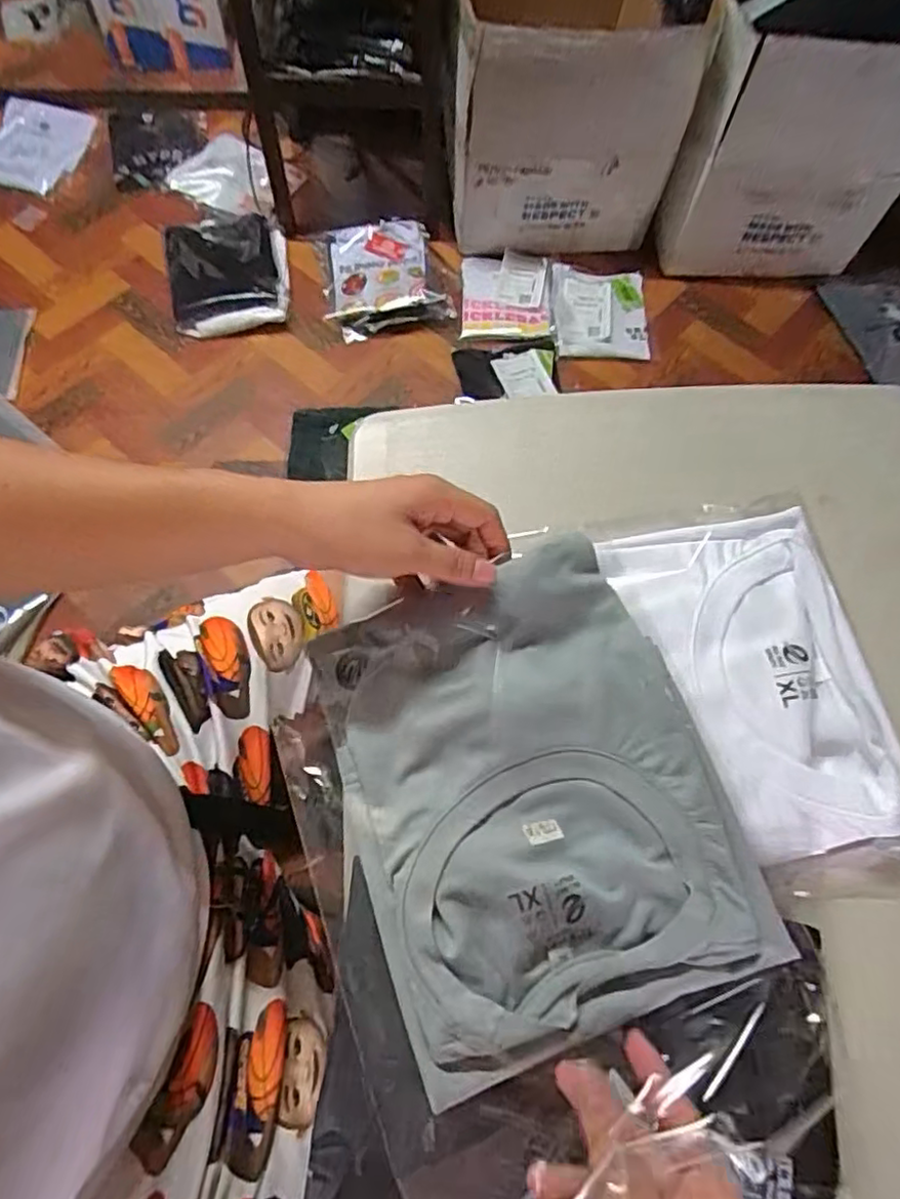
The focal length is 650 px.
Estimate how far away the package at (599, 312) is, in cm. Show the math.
Edge pixels: (551, 312), (646, 312)
True size ≈ 20.1 cm
Size in the image = 646 − 551 = 95 px
Depth = focal length × true size ÷ size in the image = 650 × 20.1 ÷ 95 = 137.5 cm
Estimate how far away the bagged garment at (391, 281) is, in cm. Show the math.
Edge pixels: (326, 294), (453, 294)
True size ≈ 27.0 cm
Size in the image = 453 − 326 = 127 px
Depth = focal length × true size ÷ size in the image = 650 × 27.0 ÷ 127 = 138.2 cm
